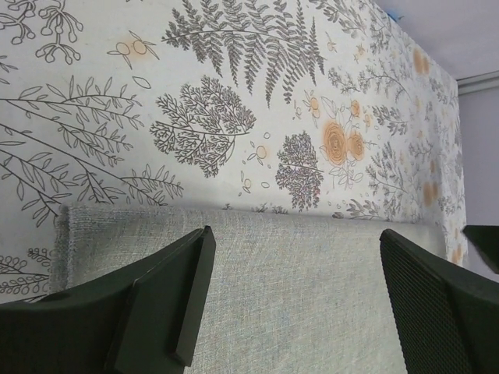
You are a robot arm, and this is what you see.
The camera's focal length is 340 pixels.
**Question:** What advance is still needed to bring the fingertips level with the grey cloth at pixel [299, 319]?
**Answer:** Approx. 0.6 cm

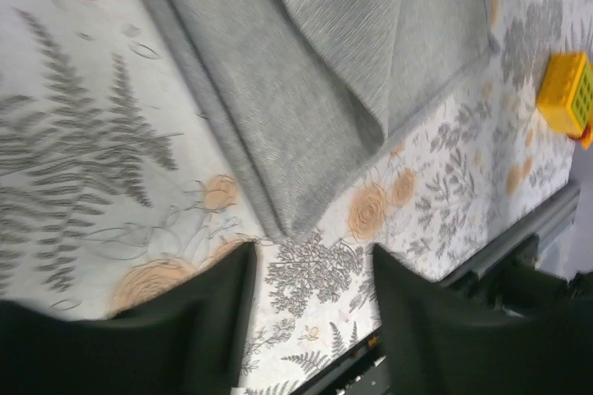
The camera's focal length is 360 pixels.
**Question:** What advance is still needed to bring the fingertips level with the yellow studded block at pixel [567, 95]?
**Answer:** Approx. 26.0 cm

